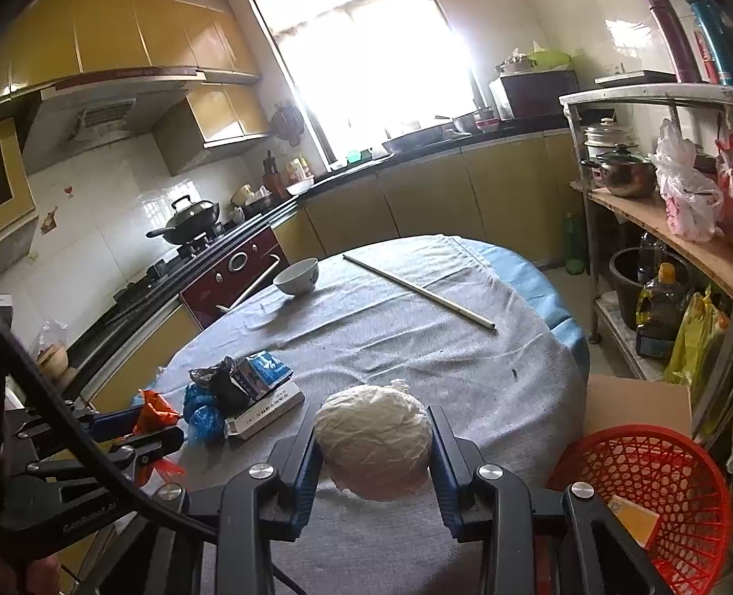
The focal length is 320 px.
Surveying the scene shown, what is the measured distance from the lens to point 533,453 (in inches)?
8.15

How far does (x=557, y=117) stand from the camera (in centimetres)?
118.4

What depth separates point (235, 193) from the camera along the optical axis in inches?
71.75

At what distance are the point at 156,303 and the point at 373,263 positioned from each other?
596mm

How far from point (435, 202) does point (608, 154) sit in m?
0.909

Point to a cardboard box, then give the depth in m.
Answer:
(633, 403), 0.335 m

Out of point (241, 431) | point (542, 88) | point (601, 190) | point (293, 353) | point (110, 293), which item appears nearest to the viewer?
point (241, 431)

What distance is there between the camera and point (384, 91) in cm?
176.7

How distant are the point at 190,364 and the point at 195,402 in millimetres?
324

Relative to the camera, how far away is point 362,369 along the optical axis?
40.5cm

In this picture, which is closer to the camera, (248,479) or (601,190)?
(248,479)

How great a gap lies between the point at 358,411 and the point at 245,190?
2.023 metres

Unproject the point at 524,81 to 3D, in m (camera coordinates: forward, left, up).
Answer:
(1.171, -0.778, 1.121)

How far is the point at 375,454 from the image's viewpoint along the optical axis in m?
0.086

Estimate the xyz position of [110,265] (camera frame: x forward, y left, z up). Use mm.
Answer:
(1038, 1116, 174)

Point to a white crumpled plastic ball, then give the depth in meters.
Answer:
(373, 442), 0.088 meters

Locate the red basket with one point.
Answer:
(644, 501)

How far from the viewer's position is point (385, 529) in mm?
203

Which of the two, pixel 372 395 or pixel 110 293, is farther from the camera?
pixel 110 293

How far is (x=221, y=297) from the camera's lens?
95.9 centimetres
